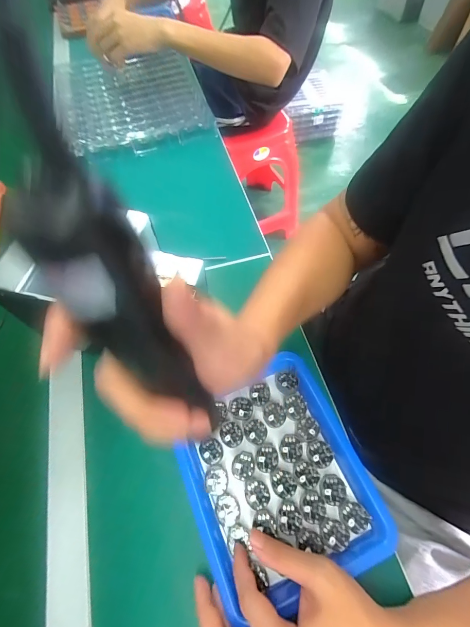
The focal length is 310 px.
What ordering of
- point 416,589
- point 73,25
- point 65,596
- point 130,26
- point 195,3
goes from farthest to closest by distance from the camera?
point 195,3
point 73,25
point 130,26
point 416,589
point 65,596

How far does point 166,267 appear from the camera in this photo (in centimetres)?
36.1

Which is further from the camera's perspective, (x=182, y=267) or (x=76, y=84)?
(x=76, y=84)

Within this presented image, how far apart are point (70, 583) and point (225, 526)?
0.169 metres

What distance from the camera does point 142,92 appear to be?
0.728 m

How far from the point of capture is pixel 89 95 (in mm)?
727

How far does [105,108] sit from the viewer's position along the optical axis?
69.4 cm

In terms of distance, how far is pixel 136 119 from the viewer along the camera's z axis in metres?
0.668

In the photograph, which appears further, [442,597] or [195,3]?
[195,3]

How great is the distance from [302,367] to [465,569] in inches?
12.38

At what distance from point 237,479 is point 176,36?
2.651ft

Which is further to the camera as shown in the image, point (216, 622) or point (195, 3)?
point (195, 3)

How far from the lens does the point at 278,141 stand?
1.112 metres

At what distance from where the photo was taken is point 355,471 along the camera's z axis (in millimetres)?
329

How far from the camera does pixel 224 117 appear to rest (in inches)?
40.17

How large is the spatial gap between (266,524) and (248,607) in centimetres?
7.1

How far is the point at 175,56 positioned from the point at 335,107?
1389 millimetres

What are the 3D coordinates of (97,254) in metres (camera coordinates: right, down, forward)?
(-0.044, -0.019, 0.100)

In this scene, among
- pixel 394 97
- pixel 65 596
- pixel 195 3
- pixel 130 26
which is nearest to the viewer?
pixel 65 596

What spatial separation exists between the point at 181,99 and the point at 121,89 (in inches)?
6.85

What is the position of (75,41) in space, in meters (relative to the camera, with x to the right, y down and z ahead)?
(-0.474, -0.805, 0.921)

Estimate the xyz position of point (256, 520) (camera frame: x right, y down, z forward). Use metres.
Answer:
(0.021, 0.206, 0.309)

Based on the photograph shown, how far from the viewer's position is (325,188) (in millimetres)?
1670
